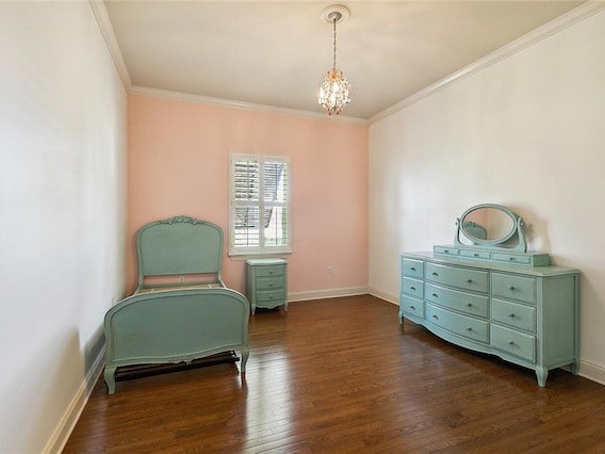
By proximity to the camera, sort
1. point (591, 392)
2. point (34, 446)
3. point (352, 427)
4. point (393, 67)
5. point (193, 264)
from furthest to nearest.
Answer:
point (193, 264)
point (393, 67)
point (591, 392)
point (352, 427)
point (34, 446)

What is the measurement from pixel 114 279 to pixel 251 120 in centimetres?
286

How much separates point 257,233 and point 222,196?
764mm

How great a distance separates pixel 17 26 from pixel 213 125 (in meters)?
3.25

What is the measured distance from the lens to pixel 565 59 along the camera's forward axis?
8.89 feet

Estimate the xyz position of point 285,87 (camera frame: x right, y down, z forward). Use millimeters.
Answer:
(-218, -1807, 4060)

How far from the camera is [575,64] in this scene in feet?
8.66

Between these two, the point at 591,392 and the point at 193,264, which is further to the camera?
the point at 193,264

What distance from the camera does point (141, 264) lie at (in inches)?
158

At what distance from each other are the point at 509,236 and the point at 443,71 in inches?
79.5

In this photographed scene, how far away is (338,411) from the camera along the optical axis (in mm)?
2087

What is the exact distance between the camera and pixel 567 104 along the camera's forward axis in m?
2.71

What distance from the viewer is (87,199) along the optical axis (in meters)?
2.30

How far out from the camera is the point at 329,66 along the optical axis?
137 inches

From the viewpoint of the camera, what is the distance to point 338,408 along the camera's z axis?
2.12 m

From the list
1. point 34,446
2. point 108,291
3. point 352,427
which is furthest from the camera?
point 108,291

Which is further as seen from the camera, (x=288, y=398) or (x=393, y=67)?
(x=393, y=67)

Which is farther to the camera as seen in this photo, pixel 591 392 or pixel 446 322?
pixel 446 322

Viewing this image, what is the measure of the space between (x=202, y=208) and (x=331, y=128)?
8.04 ft

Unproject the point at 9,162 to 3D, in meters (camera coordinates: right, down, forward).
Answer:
(-1.18, -0.26, 1.24)

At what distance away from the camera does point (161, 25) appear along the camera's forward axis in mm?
2735

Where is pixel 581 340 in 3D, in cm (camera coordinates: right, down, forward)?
(229, 93, 261)

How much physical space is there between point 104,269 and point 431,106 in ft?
13.8
